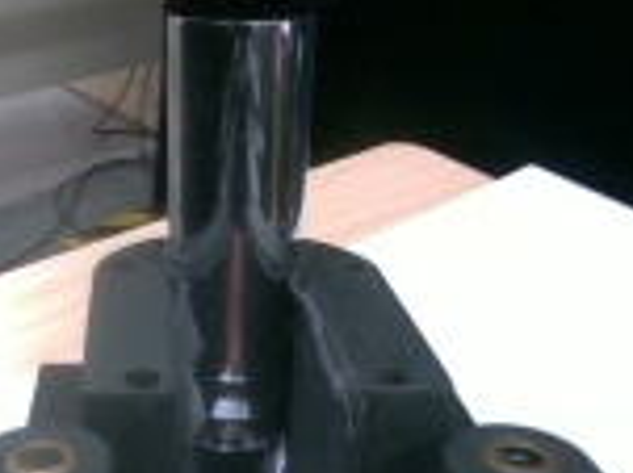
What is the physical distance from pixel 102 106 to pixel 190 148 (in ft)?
6.814

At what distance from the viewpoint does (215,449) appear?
9.2 cm

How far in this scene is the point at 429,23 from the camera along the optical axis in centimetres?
136.6

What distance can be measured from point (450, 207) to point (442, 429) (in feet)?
1.667

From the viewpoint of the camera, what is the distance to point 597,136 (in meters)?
1.214

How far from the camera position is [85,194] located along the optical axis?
191.8 cm

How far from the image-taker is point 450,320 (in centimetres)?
47.0

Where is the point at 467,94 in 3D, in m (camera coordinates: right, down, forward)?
(0.204, -0.200, 1.348)

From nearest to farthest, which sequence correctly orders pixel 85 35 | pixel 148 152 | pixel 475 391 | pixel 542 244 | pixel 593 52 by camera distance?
1. pixel 475 391
2. pixel 542 244
3. pixel 593 52
4. pixel 85 35
5. pixel 148 152

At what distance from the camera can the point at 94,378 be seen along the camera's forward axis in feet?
0.248

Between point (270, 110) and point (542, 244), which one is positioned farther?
point (542, 244)

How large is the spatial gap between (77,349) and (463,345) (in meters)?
0.184

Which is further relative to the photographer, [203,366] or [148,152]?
[148,152]

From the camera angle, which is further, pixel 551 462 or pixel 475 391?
pixel 475 391

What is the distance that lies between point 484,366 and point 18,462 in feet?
1.268

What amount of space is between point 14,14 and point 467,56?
0.800m

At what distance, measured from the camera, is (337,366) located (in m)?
0.082

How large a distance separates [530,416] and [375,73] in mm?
1109

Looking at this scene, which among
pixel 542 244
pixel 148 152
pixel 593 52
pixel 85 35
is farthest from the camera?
pixel 148 152

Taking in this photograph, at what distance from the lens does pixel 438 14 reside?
1.349m

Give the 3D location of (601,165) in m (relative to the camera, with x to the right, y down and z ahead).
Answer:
(0.345, -0.088, 1.218)

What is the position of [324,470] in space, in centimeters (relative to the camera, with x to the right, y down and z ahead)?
(0.0, 2.1, 8.3)

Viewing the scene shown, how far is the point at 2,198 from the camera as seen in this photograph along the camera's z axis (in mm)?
1823
